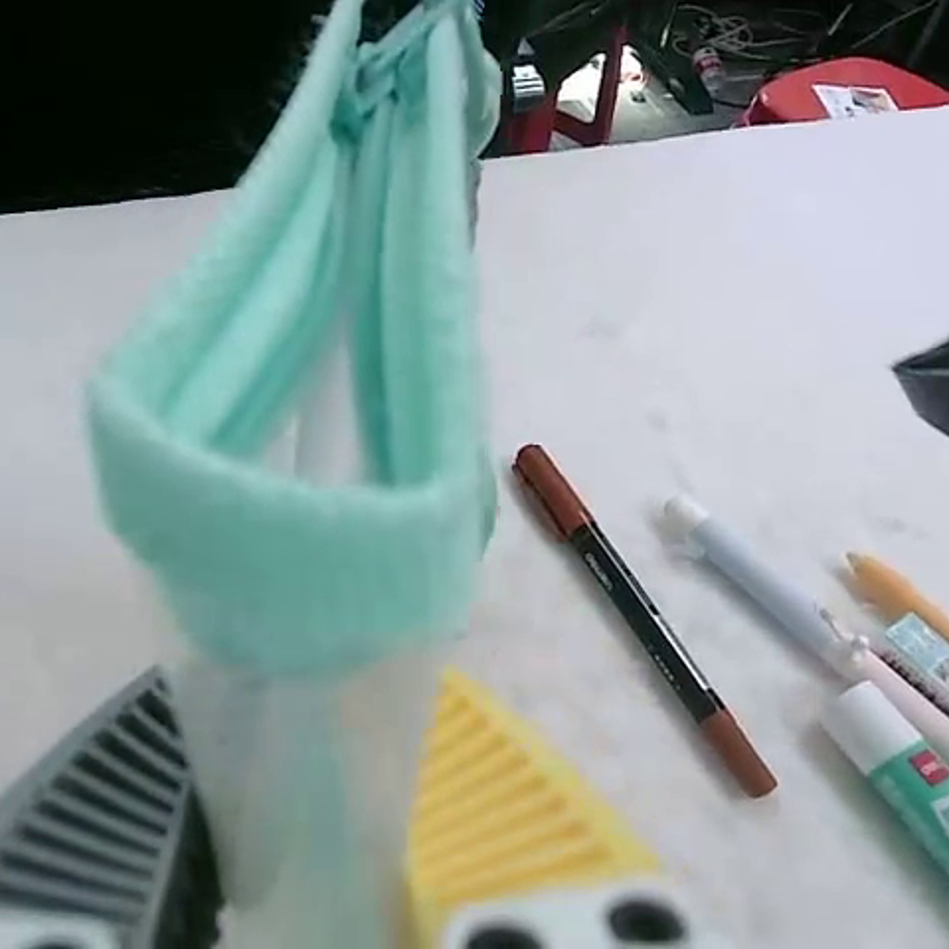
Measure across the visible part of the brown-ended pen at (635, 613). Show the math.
Physical span ≈ 13.7 cm
Edges: (520, 452), (764, 793)
Span in pixels = √((764 - 520)² + (793 - 452)²) = 419 px
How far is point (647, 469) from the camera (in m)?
0.343
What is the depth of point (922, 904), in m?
0.247
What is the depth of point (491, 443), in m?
0.348
